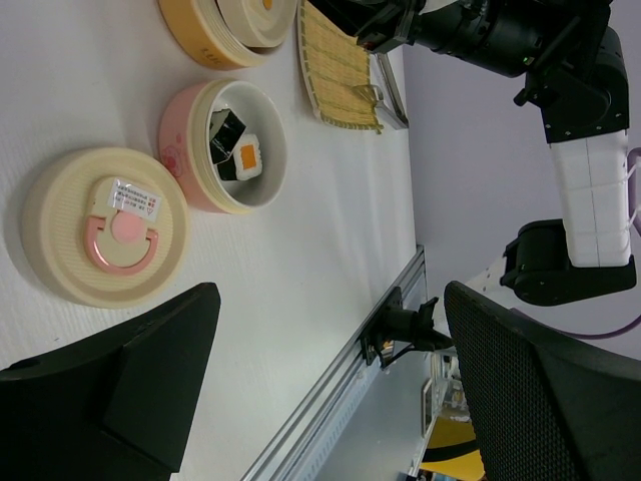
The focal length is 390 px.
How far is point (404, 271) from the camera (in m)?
0.898
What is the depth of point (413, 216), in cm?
94.5
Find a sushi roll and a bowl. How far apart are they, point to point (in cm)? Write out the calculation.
Sushi roll: pixel (227, 127), depth ≈ 31.0 cm
Bowl: pixel (183, 139), depth ≈ 29.5 cm
Gap across the image ≈ 3.3 cm
Depth gap = 31.0 − 29.5 = 1.5 cm
Total distance = √(gap across the image² + depth gap²) = √(3.3² + 1.5²) = 3.6 cm
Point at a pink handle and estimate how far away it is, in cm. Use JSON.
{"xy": [96, 224], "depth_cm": 26.0}
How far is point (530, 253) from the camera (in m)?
0.464
